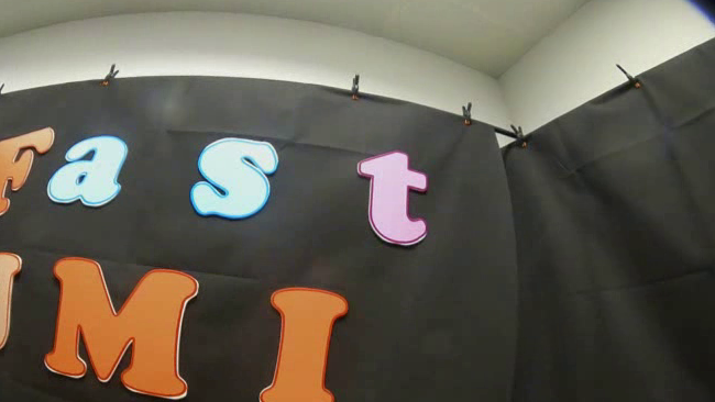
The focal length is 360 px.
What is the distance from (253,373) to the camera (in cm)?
64.1

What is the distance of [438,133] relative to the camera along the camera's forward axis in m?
1.22

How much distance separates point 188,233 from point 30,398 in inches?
24.75

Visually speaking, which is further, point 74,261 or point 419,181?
point 419,181

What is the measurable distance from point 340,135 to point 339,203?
27.3 cm

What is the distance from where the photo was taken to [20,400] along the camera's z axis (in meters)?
0.40

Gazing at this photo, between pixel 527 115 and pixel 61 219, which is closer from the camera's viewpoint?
pixel 61 219

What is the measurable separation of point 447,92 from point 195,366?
10.356 ft

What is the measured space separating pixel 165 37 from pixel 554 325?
3.01 meters

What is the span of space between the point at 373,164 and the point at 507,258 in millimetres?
507

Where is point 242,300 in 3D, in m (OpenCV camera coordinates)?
(-0.251, 0.243, 0.714)

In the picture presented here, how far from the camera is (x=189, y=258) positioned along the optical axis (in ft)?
2.35

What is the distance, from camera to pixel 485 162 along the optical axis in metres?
1.22

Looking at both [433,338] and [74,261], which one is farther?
[433,338]

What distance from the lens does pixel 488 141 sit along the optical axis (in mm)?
1304

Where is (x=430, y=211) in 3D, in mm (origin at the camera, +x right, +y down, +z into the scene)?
(208, 27, 998)

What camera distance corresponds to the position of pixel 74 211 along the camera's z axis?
66.5 centimetres

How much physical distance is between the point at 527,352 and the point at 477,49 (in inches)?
135.51

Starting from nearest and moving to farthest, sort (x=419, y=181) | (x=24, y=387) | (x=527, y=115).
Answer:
(x=24, y=387) → (x=419, y=181) → (x=527, y=115)

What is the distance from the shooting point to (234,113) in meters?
0.98

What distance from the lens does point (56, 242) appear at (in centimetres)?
61.2

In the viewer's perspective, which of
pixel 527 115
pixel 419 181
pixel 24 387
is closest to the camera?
pixel 24 387

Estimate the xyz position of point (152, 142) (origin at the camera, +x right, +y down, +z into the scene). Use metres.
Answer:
(-0.535, -0.212, 0.837)
